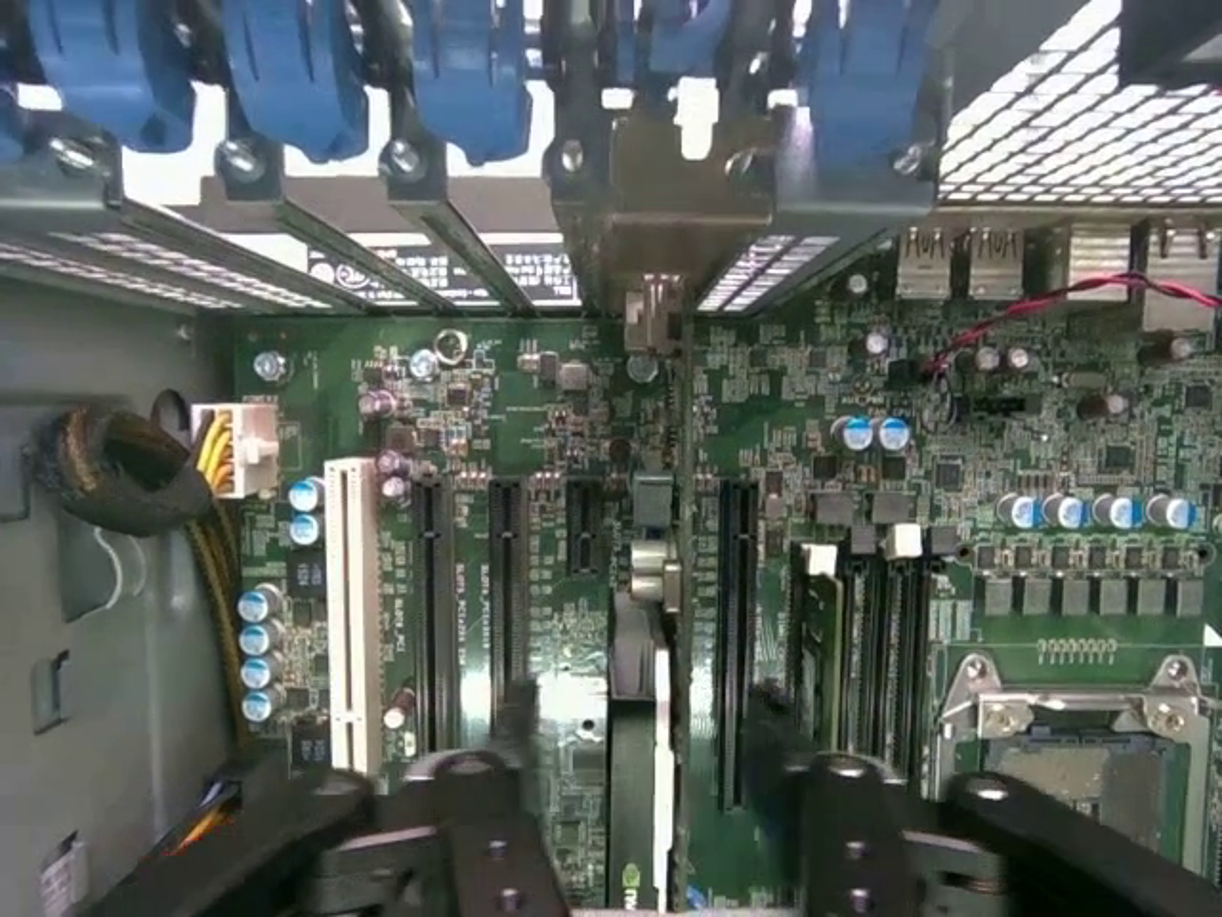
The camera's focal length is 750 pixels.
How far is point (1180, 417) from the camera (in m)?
0.202
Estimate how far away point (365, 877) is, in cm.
8.4
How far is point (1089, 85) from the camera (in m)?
0.102
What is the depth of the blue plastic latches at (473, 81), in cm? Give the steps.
True span ≈ 1.2 cm
Endpoints: (413, 83), (524, 81)
Apparent span = sqrt((524 - 413)^2 + (83 - 81)^2) = 111 px
Distance from the camera = focal length * true span / apparent span = 750 * 1.2 / 111 = 8.1 cm
